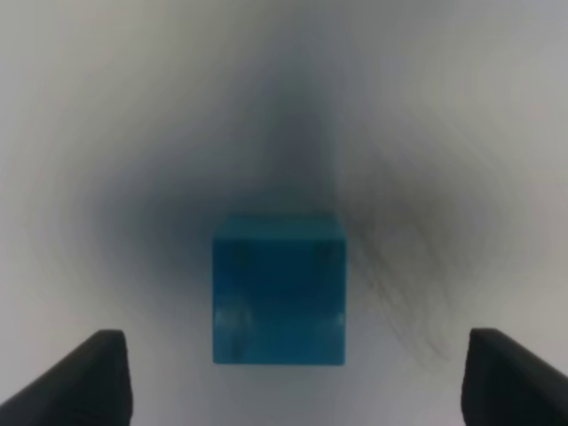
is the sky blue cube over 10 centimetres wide No
